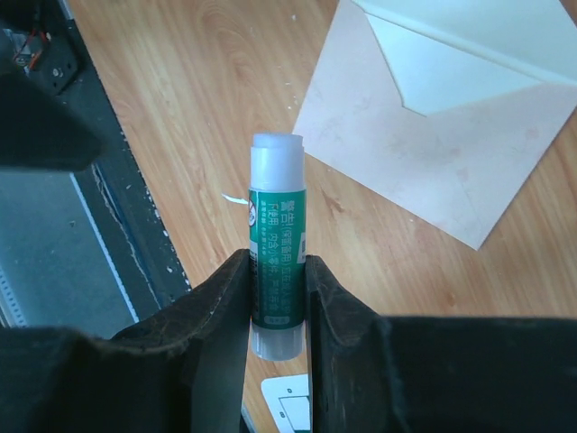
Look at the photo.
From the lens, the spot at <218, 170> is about 36.5 centimeters away.
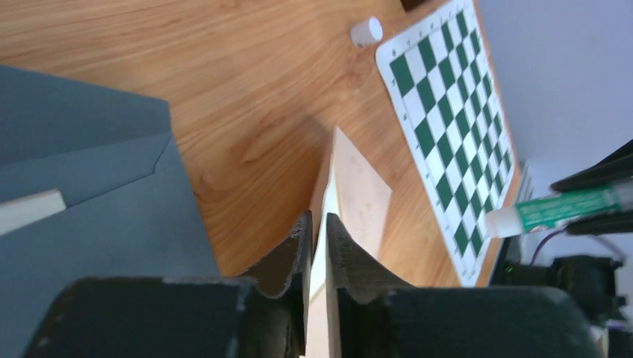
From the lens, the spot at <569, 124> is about 62.2 centimeters away.
